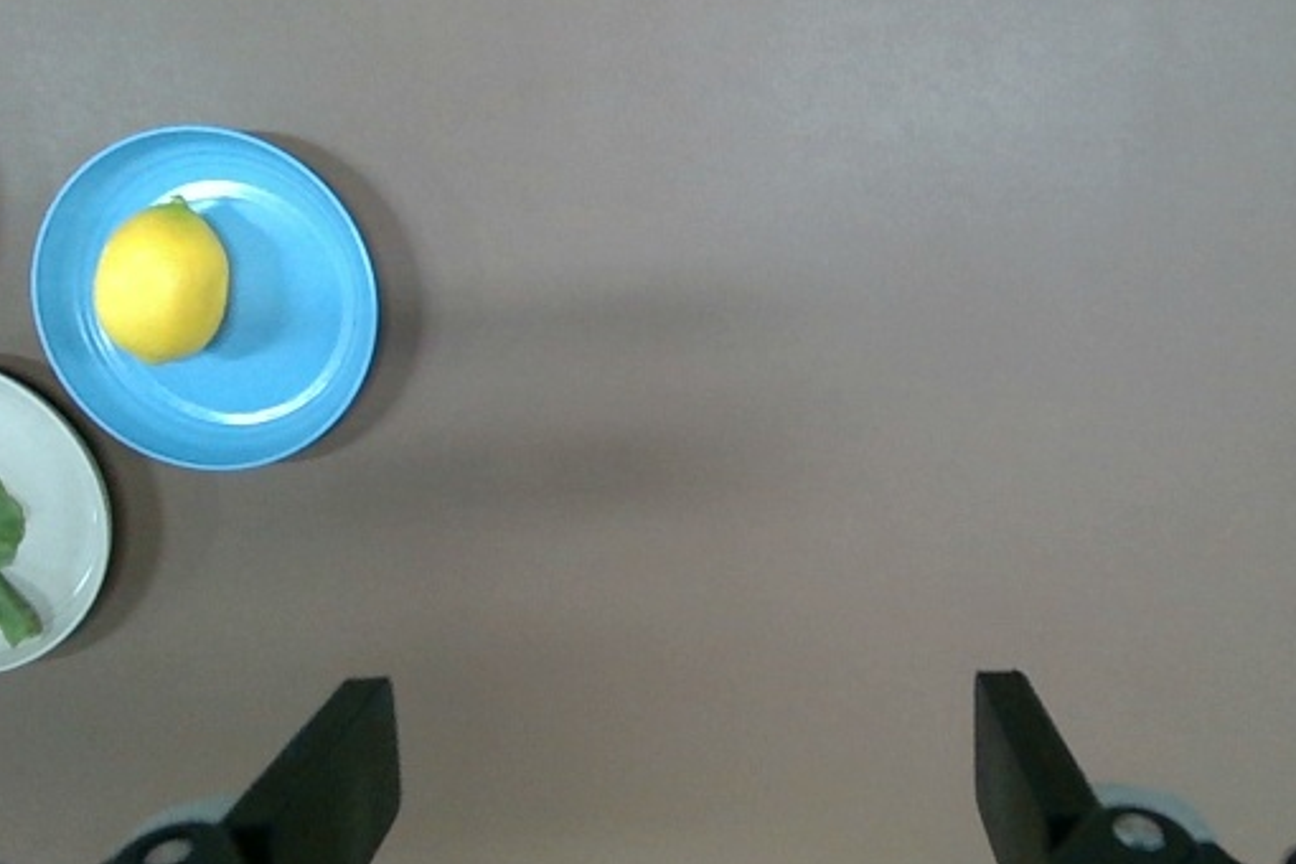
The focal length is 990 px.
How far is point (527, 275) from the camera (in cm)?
57.6
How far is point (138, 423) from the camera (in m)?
0.574
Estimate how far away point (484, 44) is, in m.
0.557
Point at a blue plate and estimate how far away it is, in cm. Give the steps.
Location: (280, 374)
Opposite edges: (79, 172), (332, 425)
Size in pixels = sqrt((332 - 79)^2 + (425 - 172)^2) = 358 px
Physical size ≈ 19.7 cm
Depth = focal length * physical size / size in pixels = 990 * 19.7 / 358 = 54.5 cm
